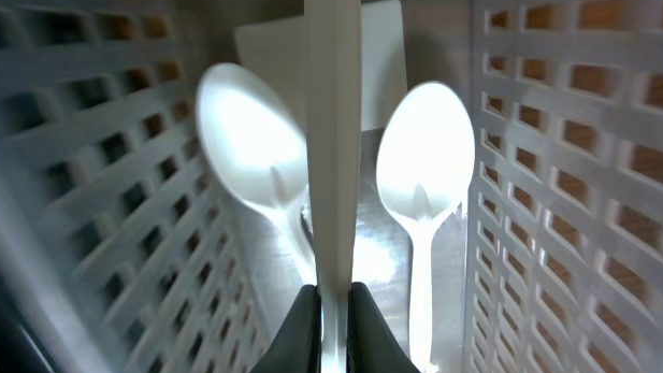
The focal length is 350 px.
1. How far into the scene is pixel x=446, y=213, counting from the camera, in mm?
Close to 141 millimetres.
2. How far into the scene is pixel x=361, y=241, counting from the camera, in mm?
Close to 163 millimetres.
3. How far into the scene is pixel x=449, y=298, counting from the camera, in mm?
Close to 179 millimetres.
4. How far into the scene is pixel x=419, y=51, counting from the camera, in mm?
Close to 131 millimetres.
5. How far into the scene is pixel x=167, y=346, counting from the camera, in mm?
Close to 107 millimetres.
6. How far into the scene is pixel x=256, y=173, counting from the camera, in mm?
Close to 137 millimetres.
